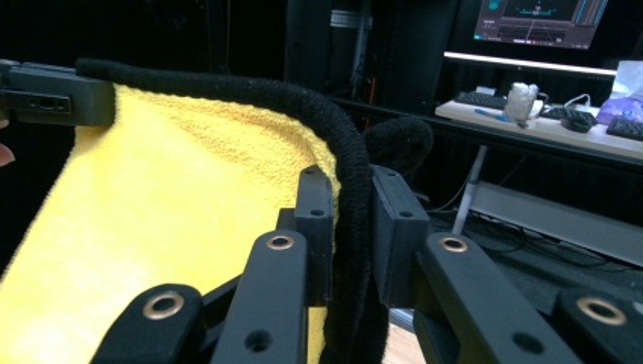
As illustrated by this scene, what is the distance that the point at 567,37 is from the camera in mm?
1142

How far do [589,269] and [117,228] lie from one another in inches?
78.21

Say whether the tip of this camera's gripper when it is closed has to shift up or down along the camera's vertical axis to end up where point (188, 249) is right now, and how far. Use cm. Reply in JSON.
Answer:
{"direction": "down", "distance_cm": 2.6}

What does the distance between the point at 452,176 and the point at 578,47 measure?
85.0 centimetres

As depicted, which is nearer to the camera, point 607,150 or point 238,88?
point 238,88

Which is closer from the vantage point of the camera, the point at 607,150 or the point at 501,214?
the point at 607,150

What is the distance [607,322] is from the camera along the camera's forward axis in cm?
5.1

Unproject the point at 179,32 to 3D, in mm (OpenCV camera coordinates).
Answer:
(-546, -577, 1267)

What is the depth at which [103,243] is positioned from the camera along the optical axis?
16.8 cm

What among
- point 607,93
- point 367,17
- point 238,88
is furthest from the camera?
point 367,17

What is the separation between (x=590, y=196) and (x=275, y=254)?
193.8cm

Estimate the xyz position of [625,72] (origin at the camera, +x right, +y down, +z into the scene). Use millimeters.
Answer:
(953, -343, 1026)

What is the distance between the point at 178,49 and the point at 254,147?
4.524 feet

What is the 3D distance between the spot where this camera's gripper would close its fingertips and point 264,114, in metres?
0.04

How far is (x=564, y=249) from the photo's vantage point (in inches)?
65.97

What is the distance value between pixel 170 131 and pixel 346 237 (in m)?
0.12

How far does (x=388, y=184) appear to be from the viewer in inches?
3.54

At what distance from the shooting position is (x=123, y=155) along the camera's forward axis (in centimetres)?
17.0

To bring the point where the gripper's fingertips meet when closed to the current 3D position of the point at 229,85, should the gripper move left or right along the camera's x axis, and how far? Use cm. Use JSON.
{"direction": "left", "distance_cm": 4.4}

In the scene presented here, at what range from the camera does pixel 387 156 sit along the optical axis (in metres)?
0.12

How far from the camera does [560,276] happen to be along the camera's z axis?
4.874 feet

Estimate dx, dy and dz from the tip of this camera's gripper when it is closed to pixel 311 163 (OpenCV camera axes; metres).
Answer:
(-0.012, -0.013, 0.001)

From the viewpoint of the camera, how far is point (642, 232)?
3.898 ft

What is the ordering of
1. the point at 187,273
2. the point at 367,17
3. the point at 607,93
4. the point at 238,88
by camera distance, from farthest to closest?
the point at 367,17 → the point at 607,93 → the point at 187,273 → the point at 238,88

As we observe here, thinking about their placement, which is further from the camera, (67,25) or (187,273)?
(67,25)

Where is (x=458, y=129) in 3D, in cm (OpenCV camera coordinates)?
(37.3, -14.1, 89.0)

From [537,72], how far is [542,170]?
22.65 inches
